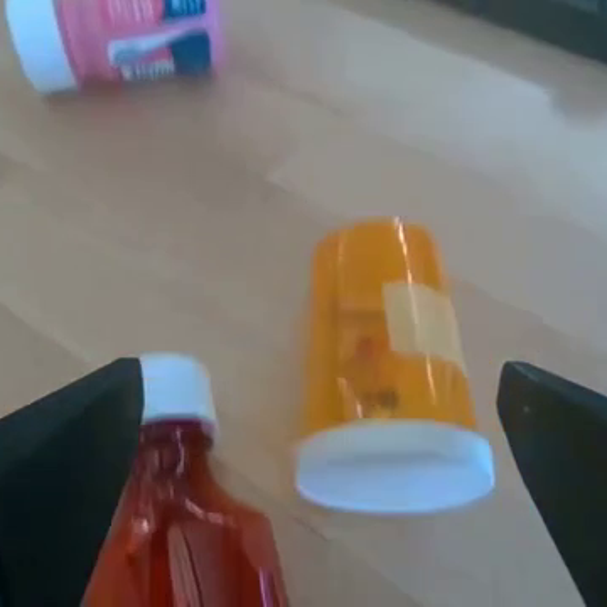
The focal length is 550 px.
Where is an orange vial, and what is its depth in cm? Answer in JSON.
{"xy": [388, 380], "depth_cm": 12.2}
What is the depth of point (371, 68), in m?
0.24
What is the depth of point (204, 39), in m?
0.22
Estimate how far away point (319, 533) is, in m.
0.14
